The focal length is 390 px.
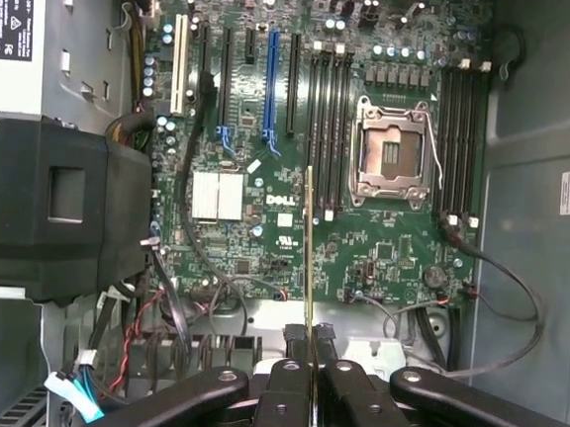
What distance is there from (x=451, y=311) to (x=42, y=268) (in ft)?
1.172

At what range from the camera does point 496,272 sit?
34.6cm

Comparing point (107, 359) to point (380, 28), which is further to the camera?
point (380, 28)

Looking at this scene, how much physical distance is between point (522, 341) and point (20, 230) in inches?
14.01

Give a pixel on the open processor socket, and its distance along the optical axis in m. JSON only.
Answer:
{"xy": [390, 153], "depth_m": 0.364}

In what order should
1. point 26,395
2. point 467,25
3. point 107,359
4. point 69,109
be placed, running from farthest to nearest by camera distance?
1. point 467,25
2. point 26,395
3. point 107,359
4. point 69,109

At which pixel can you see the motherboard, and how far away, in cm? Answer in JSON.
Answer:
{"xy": [366, 244], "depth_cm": 36.8}

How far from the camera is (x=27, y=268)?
0.216 metres

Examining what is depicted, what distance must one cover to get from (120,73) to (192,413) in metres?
0.305

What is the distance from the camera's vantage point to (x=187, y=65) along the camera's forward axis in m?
0.348

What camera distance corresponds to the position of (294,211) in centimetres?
36.3

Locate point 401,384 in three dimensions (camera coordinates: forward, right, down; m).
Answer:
(0.098, 0.030, 0.044)

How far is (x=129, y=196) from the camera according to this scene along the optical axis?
0.920ft

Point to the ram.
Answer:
[310, 262]

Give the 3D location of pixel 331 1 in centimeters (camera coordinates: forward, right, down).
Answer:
(35.6, 4.2, -19.4)

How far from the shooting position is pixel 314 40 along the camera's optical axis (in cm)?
36.0

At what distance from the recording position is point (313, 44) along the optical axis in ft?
1.180

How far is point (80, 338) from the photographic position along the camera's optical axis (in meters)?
0.272

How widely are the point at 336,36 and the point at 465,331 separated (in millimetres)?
312

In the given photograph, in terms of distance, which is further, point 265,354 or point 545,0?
point 265,354
